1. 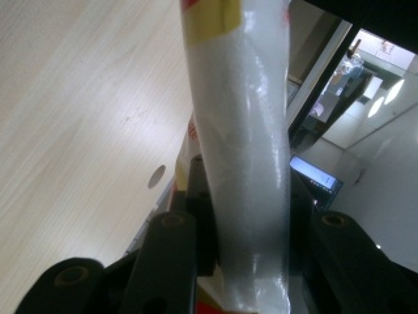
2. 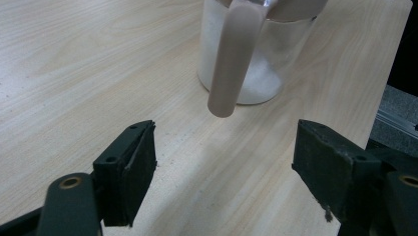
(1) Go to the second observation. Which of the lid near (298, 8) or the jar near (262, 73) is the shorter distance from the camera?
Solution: the lid
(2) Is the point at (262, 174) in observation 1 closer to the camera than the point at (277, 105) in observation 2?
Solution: yes
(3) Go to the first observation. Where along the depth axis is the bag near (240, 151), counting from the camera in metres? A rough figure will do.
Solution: 0.07 meters
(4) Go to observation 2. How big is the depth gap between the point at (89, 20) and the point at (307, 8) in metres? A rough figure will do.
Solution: 0.11 meters
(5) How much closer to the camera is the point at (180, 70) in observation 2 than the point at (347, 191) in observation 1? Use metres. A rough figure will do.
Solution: 3.96 meters
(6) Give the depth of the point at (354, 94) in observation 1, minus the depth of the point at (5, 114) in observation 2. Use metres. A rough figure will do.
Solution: 3.39 meters
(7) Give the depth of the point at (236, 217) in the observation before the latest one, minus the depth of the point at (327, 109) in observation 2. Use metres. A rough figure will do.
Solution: -0.12 meters
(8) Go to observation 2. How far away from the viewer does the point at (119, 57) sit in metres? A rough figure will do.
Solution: 0.20 meters
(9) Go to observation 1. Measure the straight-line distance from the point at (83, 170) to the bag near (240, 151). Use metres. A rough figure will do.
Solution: 0.28 meters
